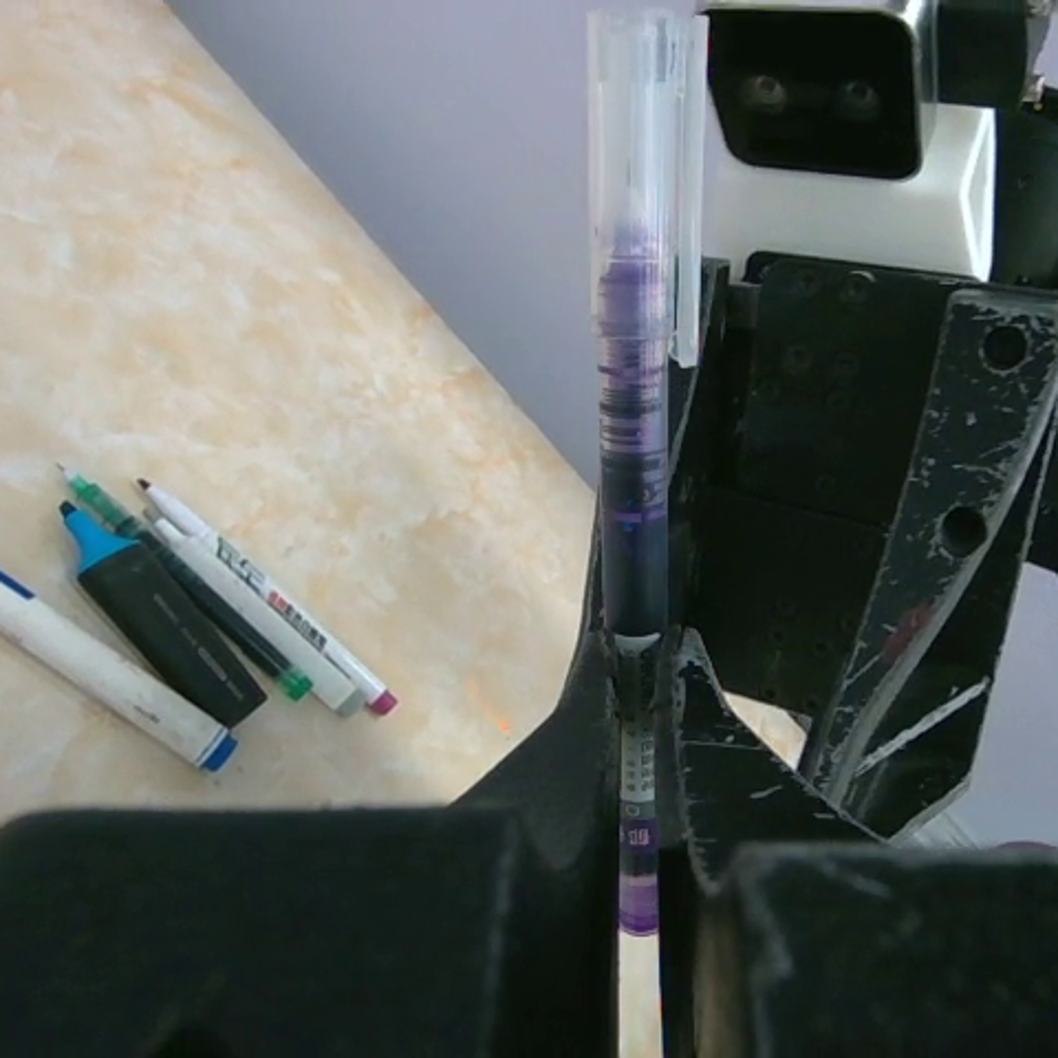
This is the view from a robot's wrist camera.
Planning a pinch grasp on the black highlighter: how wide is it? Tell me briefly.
Just about 0.024 meters.
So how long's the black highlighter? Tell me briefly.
close to 0.098 meters
